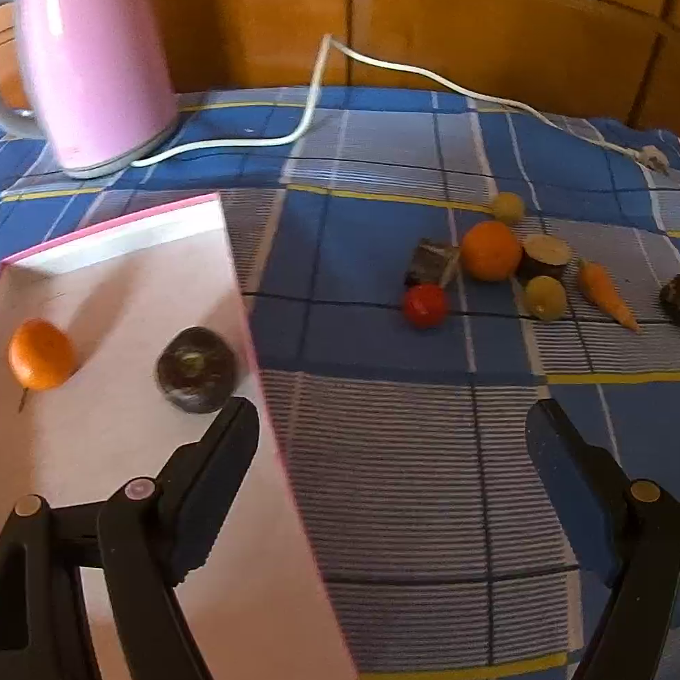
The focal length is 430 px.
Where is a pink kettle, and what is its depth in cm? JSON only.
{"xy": [88, 47], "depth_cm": 25.0}
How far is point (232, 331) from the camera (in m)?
0.227
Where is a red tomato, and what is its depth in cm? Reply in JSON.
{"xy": [426, 304], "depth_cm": 23.8}
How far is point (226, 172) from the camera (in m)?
0.333
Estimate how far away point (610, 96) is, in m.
0.475
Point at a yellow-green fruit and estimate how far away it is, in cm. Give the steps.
Position in the image: (545, 296)
Opposite edges: (544, 276), (544, 320)
Span in the image = 320 - 276 = 44 px
Real span ≈ 2.8 cm
Distance = focal length · real span / span in the image = 430 · 2.8 / 44 = 27.4 cm
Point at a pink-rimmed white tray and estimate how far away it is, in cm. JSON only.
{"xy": [117, 461], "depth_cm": 16.8}
